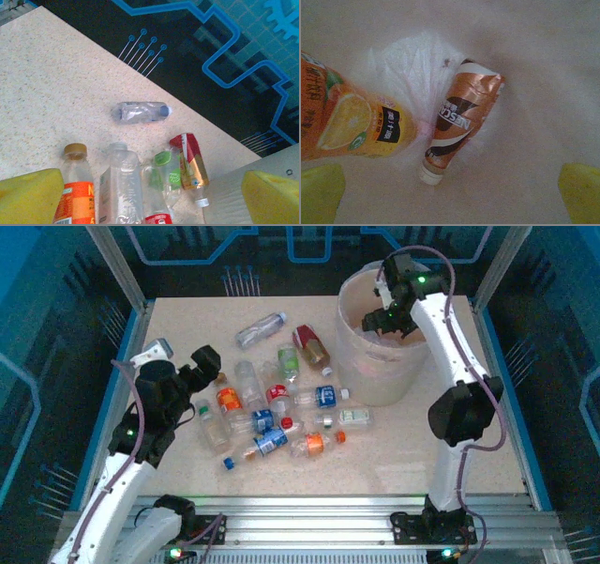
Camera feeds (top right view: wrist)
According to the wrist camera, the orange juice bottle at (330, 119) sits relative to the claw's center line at 1 cm up.
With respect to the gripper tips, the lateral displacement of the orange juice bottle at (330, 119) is 6 cm left.
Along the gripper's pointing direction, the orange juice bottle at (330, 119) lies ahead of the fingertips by 3 cm.
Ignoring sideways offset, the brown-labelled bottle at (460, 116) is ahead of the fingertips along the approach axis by 14 cm.
